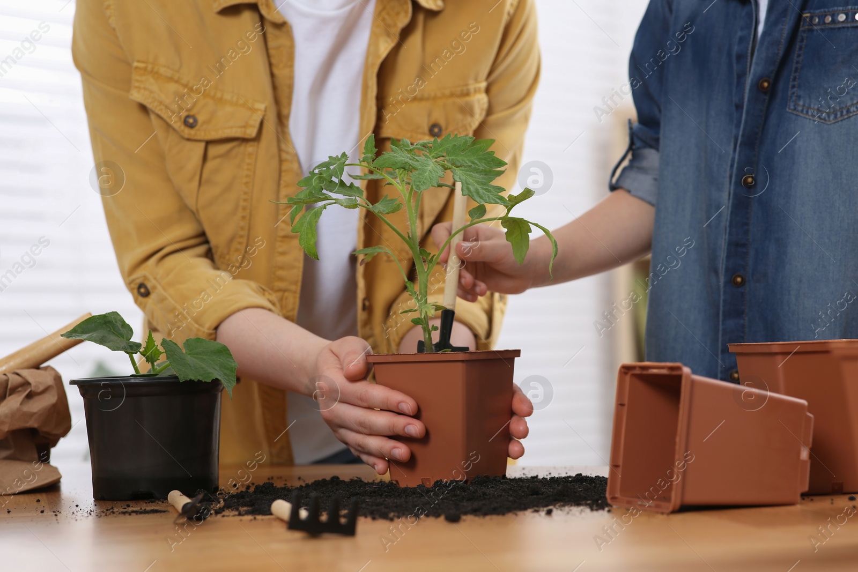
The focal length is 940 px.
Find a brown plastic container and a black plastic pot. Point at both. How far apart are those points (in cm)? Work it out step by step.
Brown plastic container: pixel (703, 443), depth ~ 66.9 cm
Black plastic pot: pixel (151, 436), depth ~ 78.9 cm
Offset in the image plane ~ 42.8 cm
Depth offset = 78.9 - 66.9 = 12.0 cm
Total distance = sqrt(offset in the image plane**2 + depth offset**2) = sqrt(42.8**2 + 12.0**2) = 44.5 cm
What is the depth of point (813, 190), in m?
1.010
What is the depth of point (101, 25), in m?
1.097
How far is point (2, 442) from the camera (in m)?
0.869
